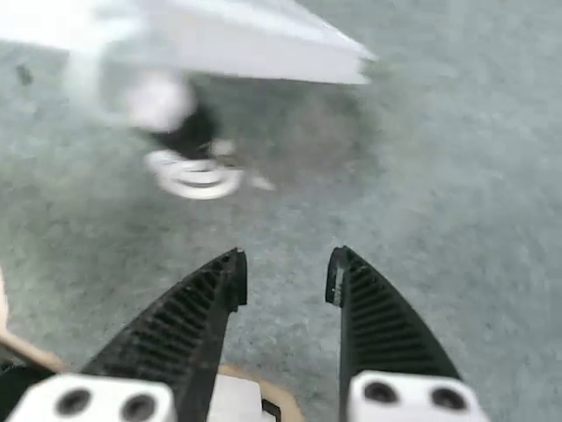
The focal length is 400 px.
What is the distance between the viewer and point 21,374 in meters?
0.245

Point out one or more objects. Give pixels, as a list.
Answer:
- pouch [254, 40]

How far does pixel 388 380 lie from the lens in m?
0.077

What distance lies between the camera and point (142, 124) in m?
0.250

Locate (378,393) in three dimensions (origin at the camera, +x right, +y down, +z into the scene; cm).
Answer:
(1.8, 3.4, 7.5)

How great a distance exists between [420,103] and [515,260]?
124 millimetres

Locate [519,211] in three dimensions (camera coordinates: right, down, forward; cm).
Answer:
(16.1, 0.0, 27.3)

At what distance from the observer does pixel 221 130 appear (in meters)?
0.255

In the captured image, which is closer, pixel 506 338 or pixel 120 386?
pixel 120 386

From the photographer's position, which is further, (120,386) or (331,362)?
(331,362)

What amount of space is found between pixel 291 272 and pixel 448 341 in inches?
4.62

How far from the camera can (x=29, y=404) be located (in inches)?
2.76

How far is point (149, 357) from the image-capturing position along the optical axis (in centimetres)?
8.7

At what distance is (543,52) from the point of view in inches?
10.66

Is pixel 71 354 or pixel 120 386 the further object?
pixel 71 354

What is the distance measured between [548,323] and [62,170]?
337 mm

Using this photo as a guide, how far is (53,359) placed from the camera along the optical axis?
25.1 cm

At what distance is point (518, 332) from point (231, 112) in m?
0.243
